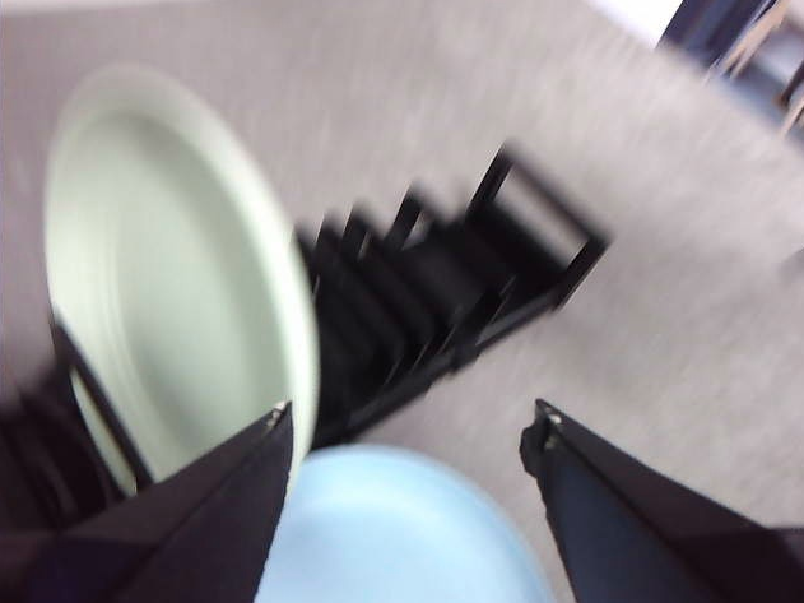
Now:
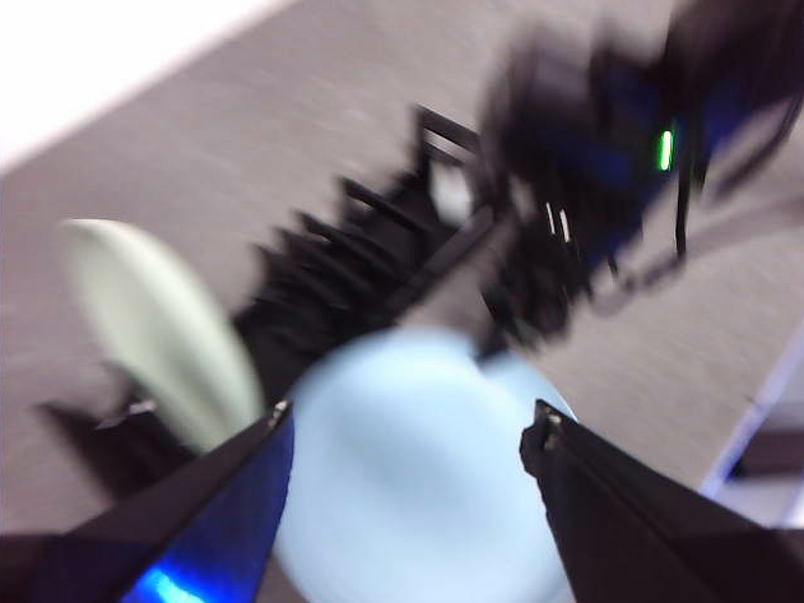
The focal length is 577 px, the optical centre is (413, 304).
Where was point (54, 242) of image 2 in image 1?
[3, 154]
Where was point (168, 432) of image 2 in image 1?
[97, 458]
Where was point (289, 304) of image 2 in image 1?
hidden
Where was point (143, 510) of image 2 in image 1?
on the gripper
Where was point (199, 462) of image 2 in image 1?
on the gripper
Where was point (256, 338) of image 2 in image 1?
hidden
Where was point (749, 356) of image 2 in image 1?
hidden
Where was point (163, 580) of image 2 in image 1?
on the gripper
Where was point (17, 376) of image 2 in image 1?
out of view
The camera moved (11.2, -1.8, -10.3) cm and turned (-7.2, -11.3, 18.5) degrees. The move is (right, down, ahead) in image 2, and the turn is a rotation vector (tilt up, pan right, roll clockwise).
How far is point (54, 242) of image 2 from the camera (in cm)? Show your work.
Same point in image 1: (3, 154)
Lens distortion: small
Without the rotation = (3, 154) rotated by (7.2, 11.3, -18.5) degrees = (112, 208)
Disparity in x = 112 - 54 = 58 px
Pixels from centre = 112 - 413 = -301 px
Depth = (focal length * move right - pixels from centre * move ahead) / disparity = (577 * 11.2 - (-301) * (-10.3)) / 58 = (6462.4 - 3100.3) / 58 = 3362.1 / 58 = 58.0 cm
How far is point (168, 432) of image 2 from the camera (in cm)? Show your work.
Same point in image 1: (97, 458)
Lens distortion: small
Without the rotation = (97, 458) rotated by (7.2, 11.3, -18.5) degrees = (284, 440)
Disparity in x = 284 - 168 = 116 px
Pixels from centre = 284 - 413 = -129 px
Depth = (focal length * move right - pixels from centre * move ahead) / disparity = (577 * 11.2 - (-129) * (-10.3)) / 116 = (6462.4 - 1328.7) / 116 = 5133.7 / 116 = 44.3 cm
